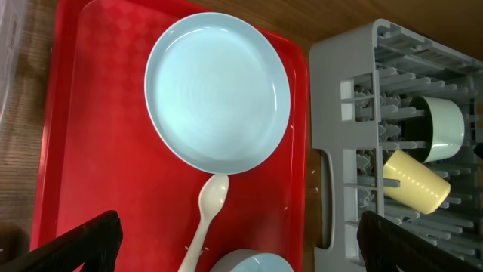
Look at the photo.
Q1. Answer true or false: in the wrist camera view, the gripper is to the left of the cup.
A1. True.

Q2. Suppose the left side of the image were blacked out. Would the cup be hidden?
A2. No.

